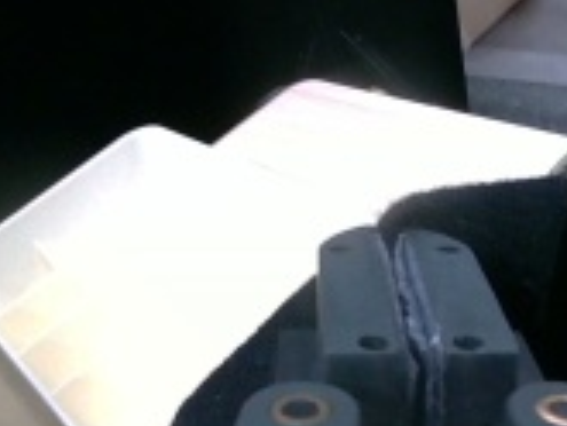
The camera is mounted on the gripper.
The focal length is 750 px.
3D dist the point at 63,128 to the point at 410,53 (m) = 0.71
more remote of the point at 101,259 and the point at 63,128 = point at 63,128
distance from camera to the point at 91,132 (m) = 1.42
